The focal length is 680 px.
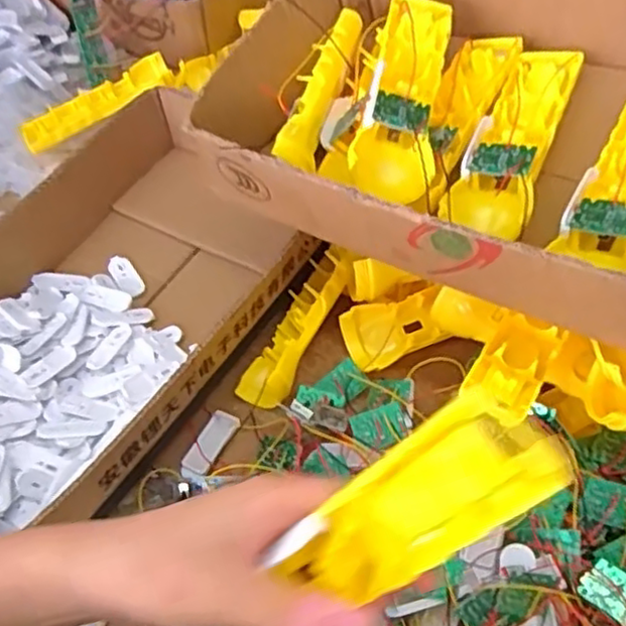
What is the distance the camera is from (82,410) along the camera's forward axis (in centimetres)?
49.5

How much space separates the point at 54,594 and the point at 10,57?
74.6cm

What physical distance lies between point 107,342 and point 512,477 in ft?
1.285

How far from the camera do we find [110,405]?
50.1cm

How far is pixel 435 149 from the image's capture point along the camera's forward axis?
474 millimetres

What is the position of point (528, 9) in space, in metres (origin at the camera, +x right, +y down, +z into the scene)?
(0.143, -0.199, 0.524)

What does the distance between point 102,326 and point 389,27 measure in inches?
11.89

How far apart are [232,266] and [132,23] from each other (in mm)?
397

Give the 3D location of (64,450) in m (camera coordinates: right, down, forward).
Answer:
(-0.179, 0.099, 0.465)

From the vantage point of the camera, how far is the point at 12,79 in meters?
0.808

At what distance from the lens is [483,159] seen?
45.7 cm

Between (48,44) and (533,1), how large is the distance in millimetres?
599

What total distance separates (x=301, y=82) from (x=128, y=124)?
0.203 meters

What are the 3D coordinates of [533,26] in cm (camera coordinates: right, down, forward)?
(14.8, -18.9, 52.8)

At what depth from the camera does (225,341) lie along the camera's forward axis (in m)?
0.497

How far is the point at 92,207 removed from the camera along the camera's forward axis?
25.39 inches

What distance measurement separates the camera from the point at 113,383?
1.688 feet

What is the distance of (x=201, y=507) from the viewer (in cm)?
25.6
